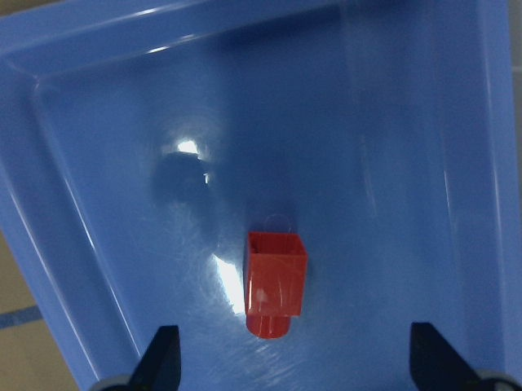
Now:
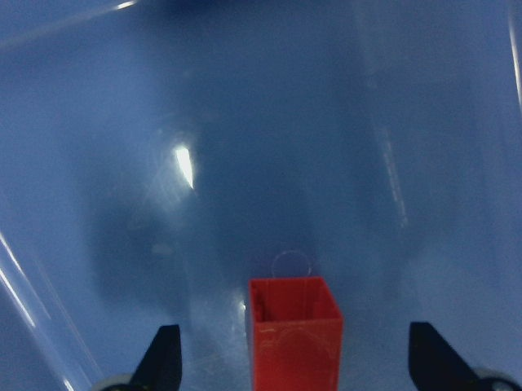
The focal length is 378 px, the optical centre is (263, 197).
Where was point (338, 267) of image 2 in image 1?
[312, 230]
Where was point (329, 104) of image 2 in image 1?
[321, 112]
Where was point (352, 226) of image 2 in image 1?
[326, 201]
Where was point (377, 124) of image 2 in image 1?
[352, 131]
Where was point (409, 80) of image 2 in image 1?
[378, 104]
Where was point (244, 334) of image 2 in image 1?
[237, 269]
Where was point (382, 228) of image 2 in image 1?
[347, 206]
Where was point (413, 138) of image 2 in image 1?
[376, 144]
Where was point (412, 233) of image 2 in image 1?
[368, 213]
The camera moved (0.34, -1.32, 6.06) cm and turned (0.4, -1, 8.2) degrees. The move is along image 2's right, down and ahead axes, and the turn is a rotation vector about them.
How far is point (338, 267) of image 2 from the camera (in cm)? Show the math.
Same point in image 1: (312, 230)
Lens distortion: small
With the camera's turn undone = (312, 230) rotated by (-0.4, 1, -8.2) degrees = (323, 225)
Shift in y = 225 − 267 = -42 px
Pixels from centre = 225 − 197 = 28 px
Depth = (focal length × move down − pixels from centre × move ahead) ÷ shift = (378 × (-1.32) − 28 × 6.06) ÷ (-42) = (-498.96 − 169.68) ÷ (-42) = -668.64 ÷ (-42) = 15.9 cm
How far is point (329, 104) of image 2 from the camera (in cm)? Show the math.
Same point in image 1: (321, 112)
Lens distortion: small
With the camera's turn undone = (321, 112) rotated by (-0.4, 1, -8.2) degrees = (315, 107)
Shift in x = 315 − 329 = -14 px
Pixels from centre = 315 − 263 = 52 px
Depth = (focal length × move right − pixels from centre × move ahead) ÷ shift = (378 × 0.34 − 52 × 6.06) ÷ (-14) = (128.52 − 315.12) ÷ (-14) = -186.6 ÷ (-14) = 13.3 cm
